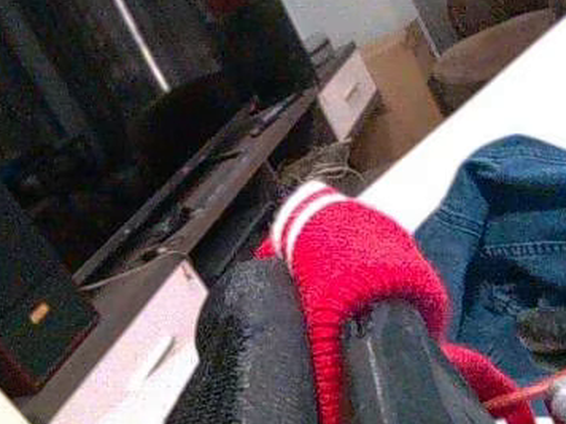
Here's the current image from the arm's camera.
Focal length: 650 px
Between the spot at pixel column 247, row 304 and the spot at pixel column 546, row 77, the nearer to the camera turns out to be the spot at pixel column 247, row 304.
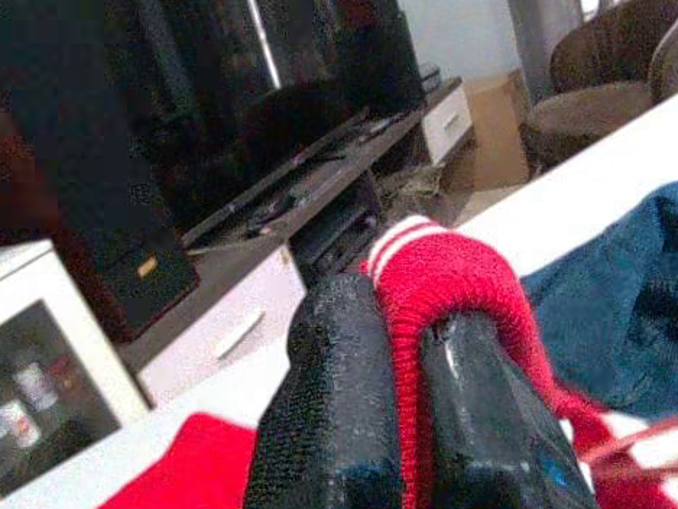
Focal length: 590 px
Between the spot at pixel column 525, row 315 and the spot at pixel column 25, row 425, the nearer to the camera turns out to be the spot at pixel column 525, row 315.
